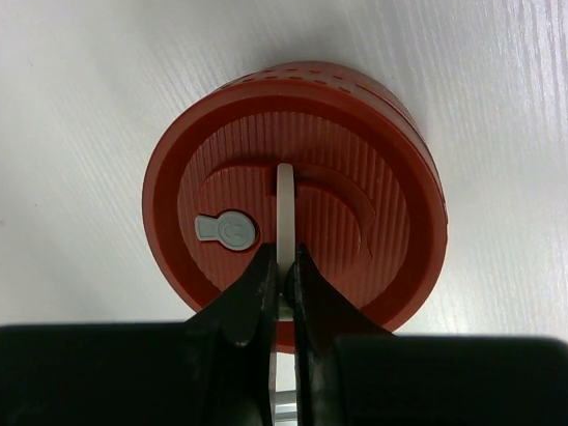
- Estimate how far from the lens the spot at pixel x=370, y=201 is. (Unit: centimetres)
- About 13.7 cm.
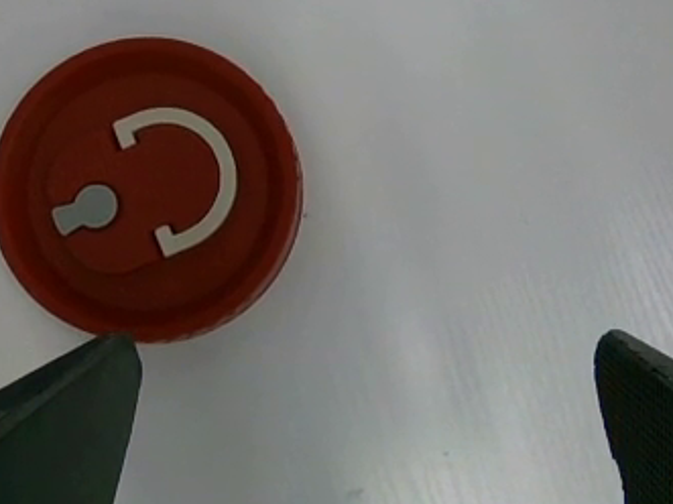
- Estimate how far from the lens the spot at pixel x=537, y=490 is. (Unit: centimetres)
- About 29.5 cm.
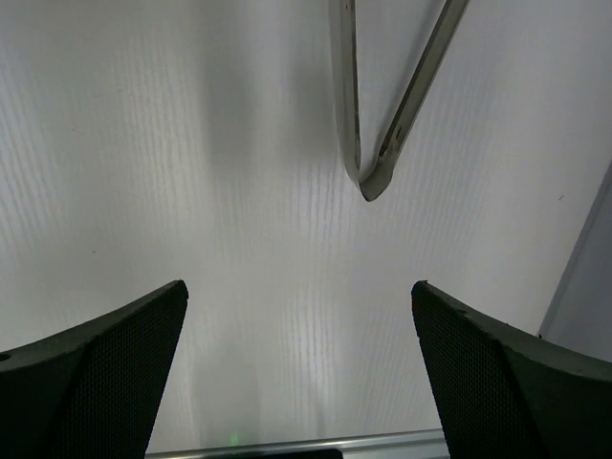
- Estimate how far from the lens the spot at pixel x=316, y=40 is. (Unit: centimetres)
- About 18.4 cm.
